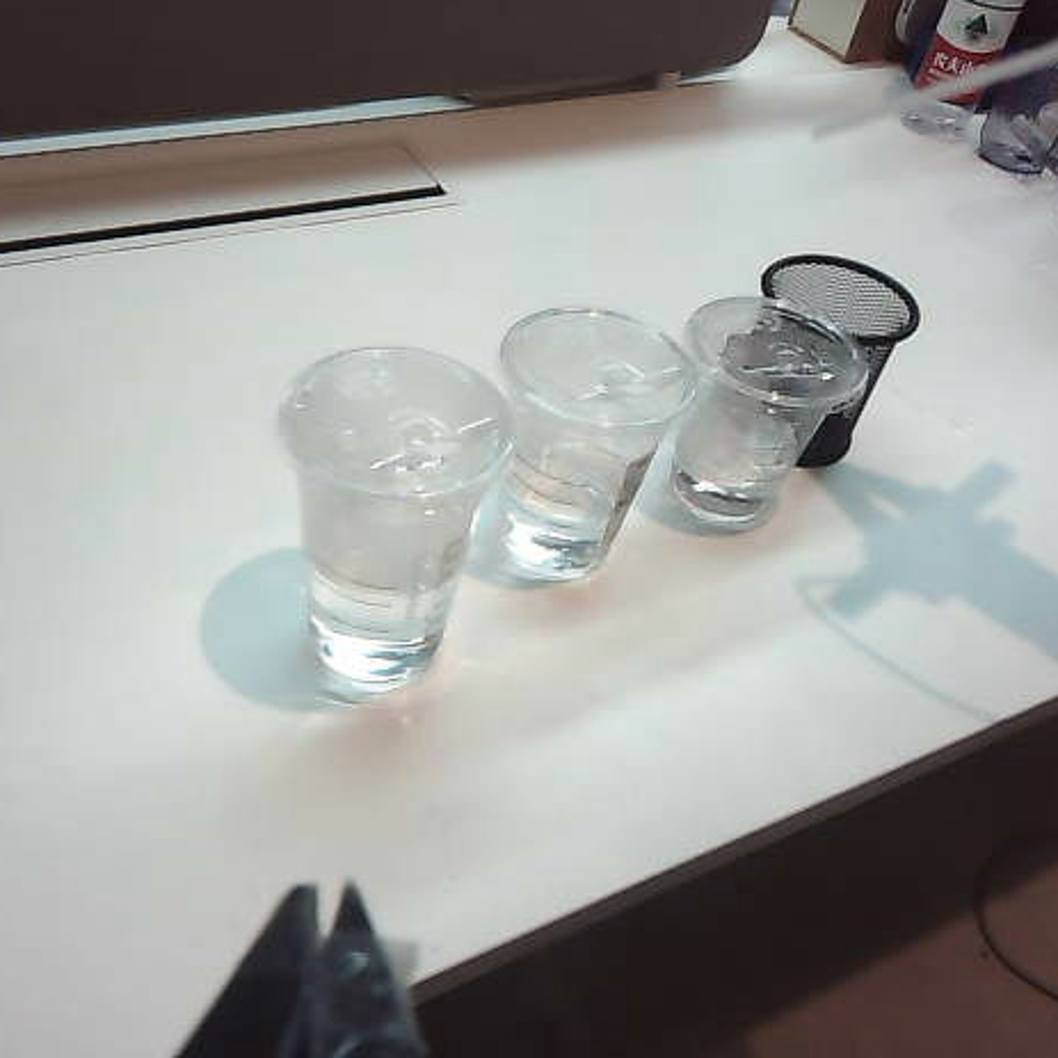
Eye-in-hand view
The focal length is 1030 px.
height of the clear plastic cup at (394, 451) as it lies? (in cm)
15.2 centimeters
